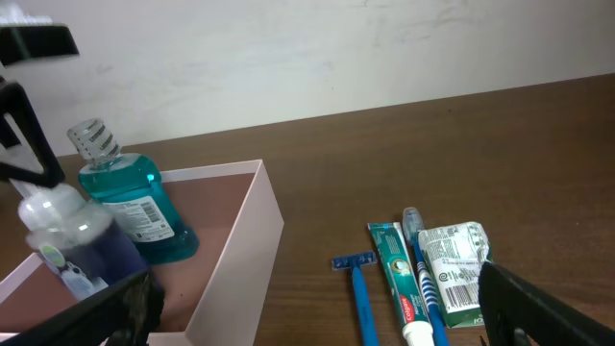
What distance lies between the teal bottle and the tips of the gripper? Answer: Approximately 0.265 metres.
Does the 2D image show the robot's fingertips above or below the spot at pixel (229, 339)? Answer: Above.
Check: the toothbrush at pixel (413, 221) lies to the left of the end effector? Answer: No.
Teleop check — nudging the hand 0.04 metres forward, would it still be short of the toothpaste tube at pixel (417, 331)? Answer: Yes.
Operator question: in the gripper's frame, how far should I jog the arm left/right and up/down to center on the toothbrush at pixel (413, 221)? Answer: Right 0.106 metres, down 0.101 metres.
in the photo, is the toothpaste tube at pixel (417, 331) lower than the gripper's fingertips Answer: Yes.
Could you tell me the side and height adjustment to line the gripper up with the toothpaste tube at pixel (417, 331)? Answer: Right 0.079 metres, down 0.122 metres.
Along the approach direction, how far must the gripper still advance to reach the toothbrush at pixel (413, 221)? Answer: Approximately 0.188 metres.
